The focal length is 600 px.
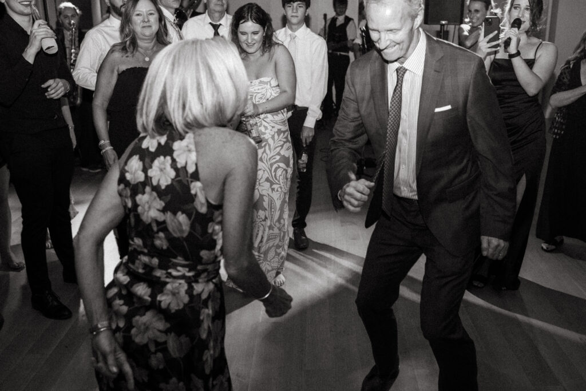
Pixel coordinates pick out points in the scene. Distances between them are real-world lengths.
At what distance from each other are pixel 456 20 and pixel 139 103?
14.4ft

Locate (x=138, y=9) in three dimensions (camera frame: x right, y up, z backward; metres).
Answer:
(-0.77, 0.93, -2.99)

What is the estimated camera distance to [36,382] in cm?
258

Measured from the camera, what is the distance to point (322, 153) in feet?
25.0

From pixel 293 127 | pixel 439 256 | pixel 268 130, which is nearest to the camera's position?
pixel 439 256

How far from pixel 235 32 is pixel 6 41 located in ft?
3.89

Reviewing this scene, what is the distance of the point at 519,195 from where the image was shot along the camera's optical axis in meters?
3.33

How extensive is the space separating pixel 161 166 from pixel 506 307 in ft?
8.07

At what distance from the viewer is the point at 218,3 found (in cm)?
423

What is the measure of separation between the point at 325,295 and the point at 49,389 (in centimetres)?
154

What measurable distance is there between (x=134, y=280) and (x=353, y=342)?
65.3 inches

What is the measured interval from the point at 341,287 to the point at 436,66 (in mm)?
1894

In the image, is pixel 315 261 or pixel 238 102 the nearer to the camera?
pixel 238 102

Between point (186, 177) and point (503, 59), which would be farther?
point (503, 59)

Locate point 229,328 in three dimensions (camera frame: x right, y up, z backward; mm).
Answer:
(-324, -677, -3053)

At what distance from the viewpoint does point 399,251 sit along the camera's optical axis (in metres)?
2.16

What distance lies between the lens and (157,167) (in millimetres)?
1396

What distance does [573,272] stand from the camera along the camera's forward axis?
12.4 ft

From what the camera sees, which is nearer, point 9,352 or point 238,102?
point 238,102

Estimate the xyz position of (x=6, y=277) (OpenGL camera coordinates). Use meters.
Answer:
(-1.75, -0.50, -3.67)

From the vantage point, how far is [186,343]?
147cm

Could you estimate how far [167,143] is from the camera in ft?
4.64

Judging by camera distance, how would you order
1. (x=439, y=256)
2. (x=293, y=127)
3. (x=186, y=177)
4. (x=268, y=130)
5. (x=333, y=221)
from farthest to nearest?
(x=333, y=221), (x=293, y=127), (x=268, y=130), (x=439, y=256), (x=186, y=177)
